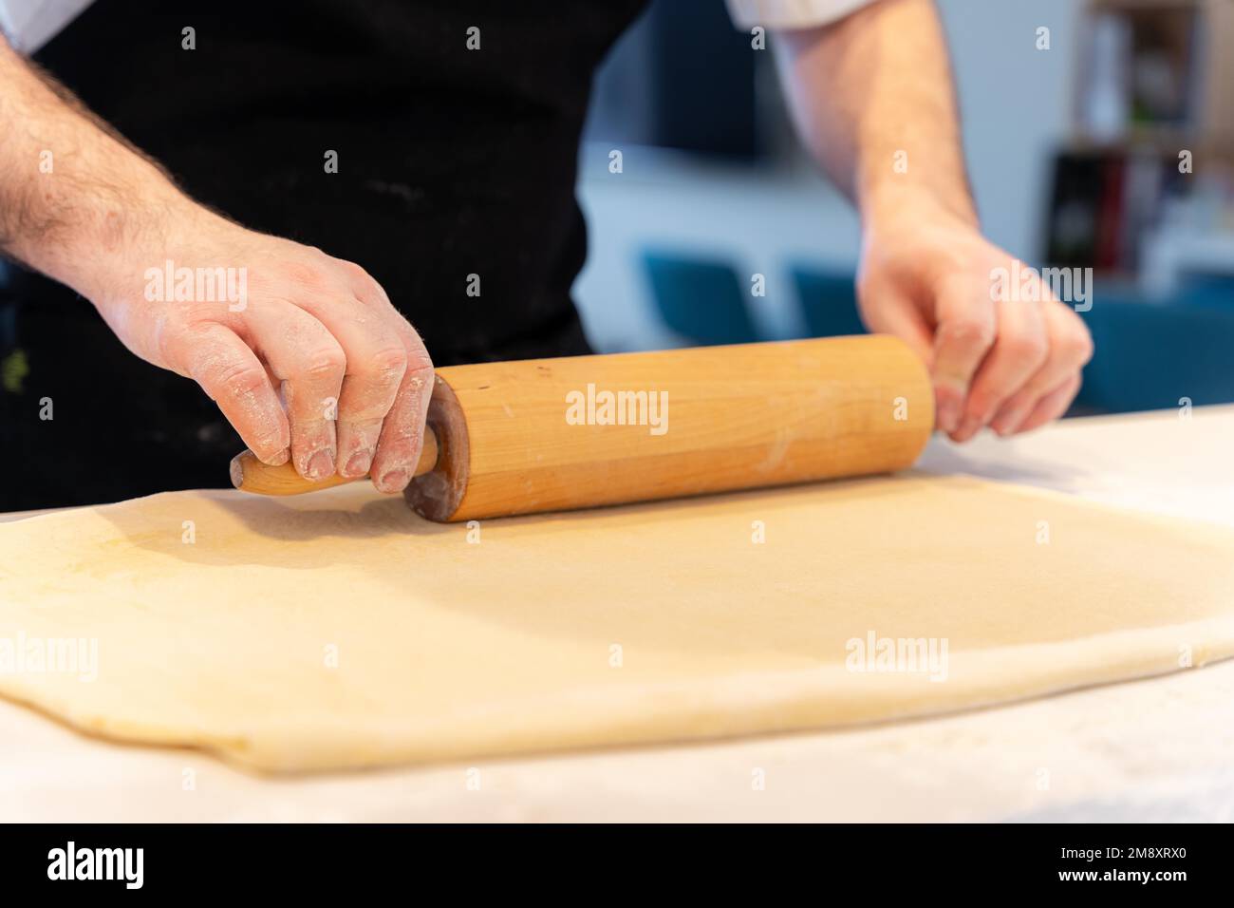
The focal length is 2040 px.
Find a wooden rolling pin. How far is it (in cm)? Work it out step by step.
Pixel: (652, 424)
Edges: (233, 473), (933, 399)
Apparent size = sqrt((933 - 233)^2 + (473 - 399)^2) = 704 px
Real size ≈ 30.0 cm
Depth = focal length * real size / apparent size = 2040 * 30.0 / 704 = 86.9 cm
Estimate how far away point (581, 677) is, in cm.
67.2
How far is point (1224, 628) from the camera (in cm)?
73.4
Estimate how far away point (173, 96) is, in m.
0.972
